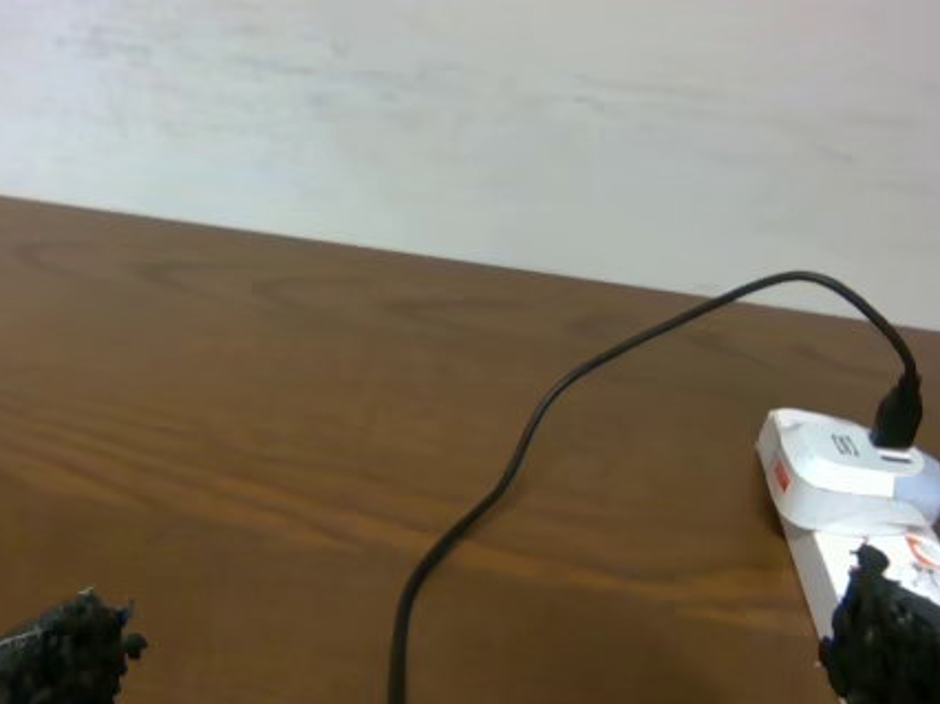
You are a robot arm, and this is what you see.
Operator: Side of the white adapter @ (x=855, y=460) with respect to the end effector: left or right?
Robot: right
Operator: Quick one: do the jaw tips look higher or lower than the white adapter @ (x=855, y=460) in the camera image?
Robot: lower
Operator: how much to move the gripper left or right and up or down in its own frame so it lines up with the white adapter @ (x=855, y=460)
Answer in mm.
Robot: right 175 mm / down 87 mm
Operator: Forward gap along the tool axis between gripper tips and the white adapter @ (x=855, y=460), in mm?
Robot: 204 mm
